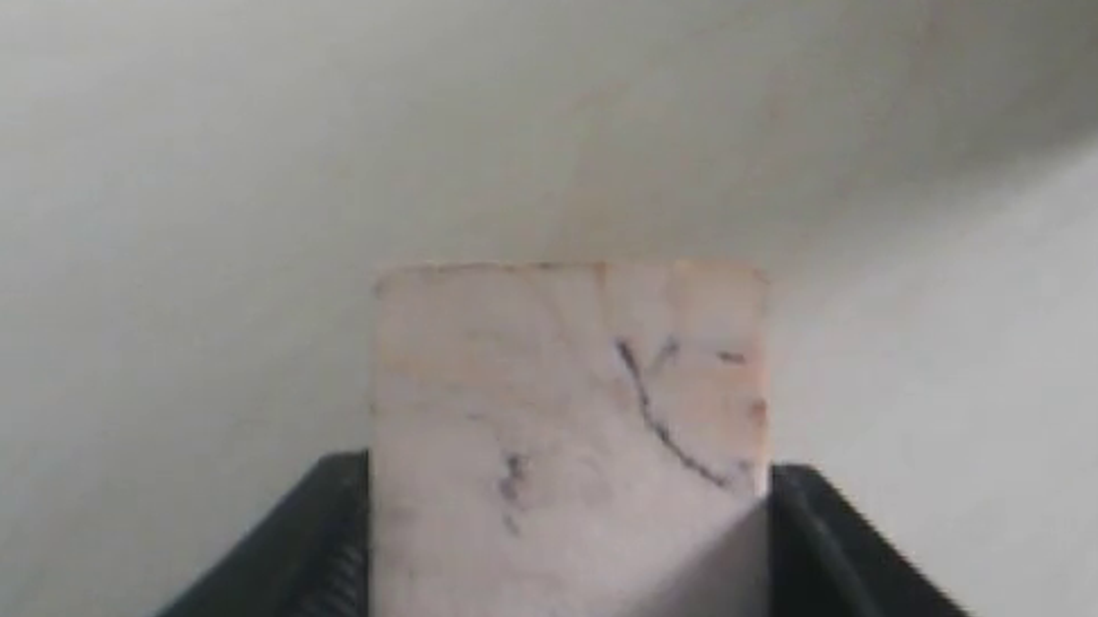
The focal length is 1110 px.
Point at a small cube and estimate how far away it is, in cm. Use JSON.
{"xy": [568, 448], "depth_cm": 10.9}
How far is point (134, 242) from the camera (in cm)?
17.3
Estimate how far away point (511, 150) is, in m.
0.17
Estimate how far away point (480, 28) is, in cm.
17.4
